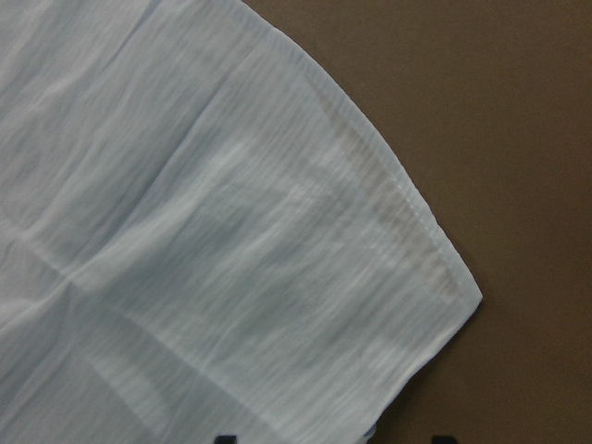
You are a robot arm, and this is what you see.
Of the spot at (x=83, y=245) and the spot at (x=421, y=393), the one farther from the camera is the spot at (x=83, y=245).
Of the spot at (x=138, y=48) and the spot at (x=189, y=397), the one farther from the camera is the spot at (x=138, y=48).
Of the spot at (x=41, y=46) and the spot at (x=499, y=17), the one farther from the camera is the spot at (x=41, y=46).
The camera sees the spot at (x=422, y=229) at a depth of 18 centimetres.
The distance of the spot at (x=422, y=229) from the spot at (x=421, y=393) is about 7 centimetres.
